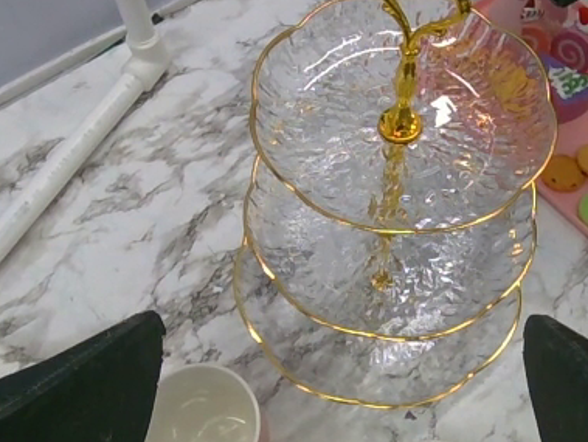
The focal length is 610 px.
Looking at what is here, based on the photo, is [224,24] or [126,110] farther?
[224,24]

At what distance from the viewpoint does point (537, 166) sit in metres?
0.29

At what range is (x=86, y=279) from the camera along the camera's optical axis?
0.56 m

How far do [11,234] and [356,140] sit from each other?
1.201 ft

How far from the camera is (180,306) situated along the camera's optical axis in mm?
535

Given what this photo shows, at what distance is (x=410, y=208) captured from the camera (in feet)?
0.97

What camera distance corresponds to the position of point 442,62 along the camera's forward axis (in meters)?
0.33

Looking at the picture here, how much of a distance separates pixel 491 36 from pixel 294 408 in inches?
12.39

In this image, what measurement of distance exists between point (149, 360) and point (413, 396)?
1.224 feet

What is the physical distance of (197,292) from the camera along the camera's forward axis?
0.54 meters

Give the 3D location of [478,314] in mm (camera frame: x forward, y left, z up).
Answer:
(363, -114, -57)

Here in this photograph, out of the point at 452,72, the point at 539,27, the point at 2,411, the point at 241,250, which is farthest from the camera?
the point at 539,27

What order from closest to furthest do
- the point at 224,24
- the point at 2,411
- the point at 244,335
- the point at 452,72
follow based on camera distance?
the point at 2,411 → the point at 452,72 → the point at 244,335 → the point at 224,24

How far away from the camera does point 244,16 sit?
0.70m

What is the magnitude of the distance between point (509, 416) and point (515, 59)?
286mm

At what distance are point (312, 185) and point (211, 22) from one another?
0.46 metres

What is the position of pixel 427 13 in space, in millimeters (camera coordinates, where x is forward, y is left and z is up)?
(316, -70, 109)

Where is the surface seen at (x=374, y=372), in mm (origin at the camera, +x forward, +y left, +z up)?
(490, -66, -125)

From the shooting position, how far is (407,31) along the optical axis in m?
0.28

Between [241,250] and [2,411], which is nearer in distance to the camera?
[2,411]

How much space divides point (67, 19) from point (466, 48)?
486mm

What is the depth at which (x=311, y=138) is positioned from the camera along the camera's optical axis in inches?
12.65

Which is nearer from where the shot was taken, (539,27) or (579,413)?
(579,413)
